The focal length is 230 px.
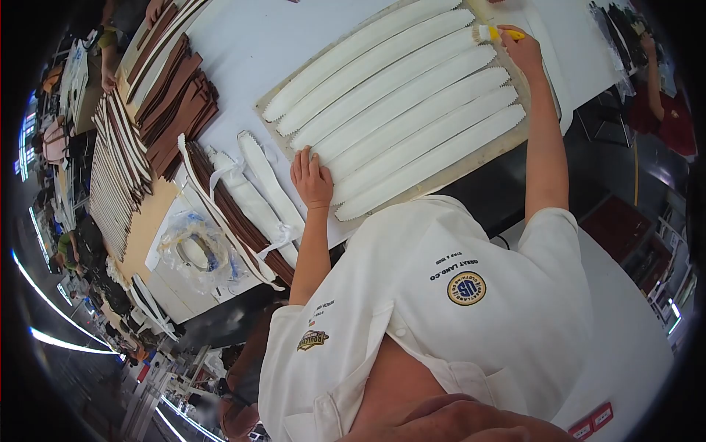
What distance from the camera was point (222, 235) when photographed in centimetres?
61.9

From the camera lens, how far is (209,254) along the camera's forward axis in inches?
25.91

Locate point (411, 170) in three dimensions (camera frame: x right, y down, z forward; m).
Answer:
(0.127, -0.104, 0.527)

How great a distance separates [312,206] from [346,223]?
0.111 metres

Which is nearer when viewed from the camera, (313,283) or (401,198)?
(313,283)

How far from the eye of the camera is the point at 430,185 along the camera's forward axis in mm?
540

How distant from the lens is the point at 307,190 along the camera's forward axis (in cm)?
53.4

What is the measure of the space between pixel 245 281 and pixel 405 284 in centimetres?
71.2

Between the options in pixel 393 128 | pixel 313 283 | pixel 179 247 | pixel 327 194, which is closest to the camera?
pixel 313 283

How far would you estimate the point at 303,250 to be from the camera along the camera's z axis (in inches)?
19.51

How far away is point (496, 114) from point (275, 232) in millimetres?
664

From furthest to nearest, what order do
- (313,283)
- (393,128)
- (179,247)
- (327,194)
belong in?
(179,247), (327,194), (393,128), (313,283)

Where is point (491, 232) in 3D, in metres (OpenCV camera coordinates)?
(0.613, 0.087, 0.914)

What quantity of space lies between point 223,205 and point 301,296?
350 mm

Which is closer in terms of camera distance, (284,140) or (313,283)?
(313,283)

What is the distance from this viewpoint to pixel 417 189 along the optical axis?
546 mm

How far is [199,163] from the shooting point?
19.65 inches

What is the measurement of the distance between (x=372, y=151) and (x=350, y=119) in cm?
9.1

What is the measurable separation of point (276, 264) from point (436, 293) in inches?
20.84

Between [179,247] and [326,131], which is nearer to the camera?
[326,131]

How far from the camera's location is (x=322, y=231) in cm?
53.9

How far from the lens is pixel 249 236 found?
1.948 feet

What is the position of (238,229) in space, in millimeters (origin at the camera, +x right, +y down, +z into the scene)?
(-340, 43, 578)
